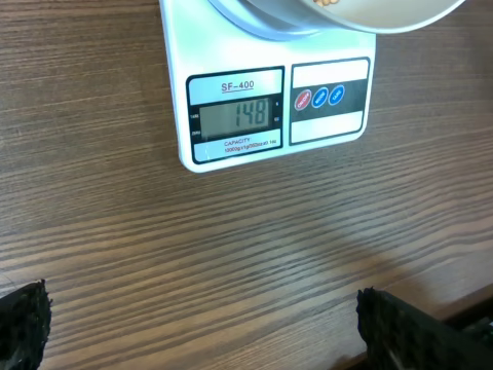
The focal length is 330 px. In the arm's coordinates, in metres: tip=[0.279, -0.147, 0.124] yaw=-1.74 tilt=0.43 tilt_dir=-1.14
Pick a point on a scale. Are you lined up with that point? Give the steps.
Scale: pixel (271, 77)
Going straight down, the gripper lands at: (138, 193)
Offset right in the image ≈ 0.084 m
Offset up in the image ≈ 0.075 m
Image right, in the arm's axes = (cos(yaw), sin(yaw)) = (cos(-1.74), sin(-1.74)) = (-0.168, -0.986)
Image up, in the arm's axes = (-sin(yaw), cos(yaw)) = (0.986, -0.168)
Move = offset right * image right + offset up * image up = 0.084 * (-0.168, -0.986) + 0.075 * (0.986, -0.168) = (0.060, -0.095) m
New position = tip + move = (0.279, -0.147) + (0.060, -0.095) = (0.339, -0.242) m
Distance to move = sqrt(0.060^2 + (-0.095)^2) = 0.112 m
Lined up (within 0.02 m)? 0.112 >= 0.02, so no
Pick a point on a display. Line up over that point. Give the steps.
Display: pixel (228, 118)
Going straight down, the gripper lands at: (138, 193)
Offset right in the image ≈ 0.056 m
Offset up in the image ≈ 0.049 m
Image right, in the arm's axes = (cos(yaw), sin(yaw)) = (cos(-1.74), sin(-1.74)) = (-0.168, -0.986)
Image up, in the arm's axes = (-sin(yaw), cos(yaw)) = (0.986, -0.168)
Move = offset right * image right + offset up * image up = 0.056 * (-0.168, -0.986) + 0.049 * (0.986, -0.168) = (0.039, -0.063) m
New position = tip + move = (0.279, -0.147) + (0.039, -0.063) = (0.318, -0.210) m
Distance to move = sqrt(0.039^2 + (-0.063)^2) = 0.074 m
Lined up to begin with (within 0.02 m)? 0.074 >= 0.02, so no
